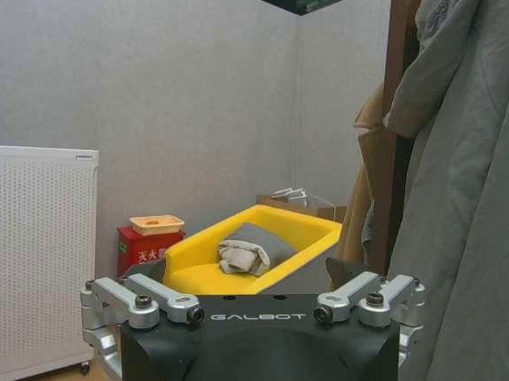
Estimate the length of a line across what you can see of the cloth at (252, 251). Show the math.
Real span ≈ 35.1 cm
Edge pixels: (226, 272), (274, 234)
Apparent span = √((274 - 226)² + (272 - 234)²) = 61 px
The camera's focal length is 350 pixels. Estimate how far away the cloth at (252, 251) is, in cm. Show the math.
Depth = focal length × real span / apparent span = 350 × 35.1 / 61 = 201.4 cm
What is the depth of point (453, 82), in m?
0.378
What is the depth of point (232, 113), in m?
2.481
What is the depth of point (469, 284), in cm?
29.8
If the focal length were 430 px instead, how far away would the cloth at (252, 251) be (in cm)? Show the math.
Depth = focal length × real span / apparent span = 430 × 35.1 / 61 = 247.4 cm
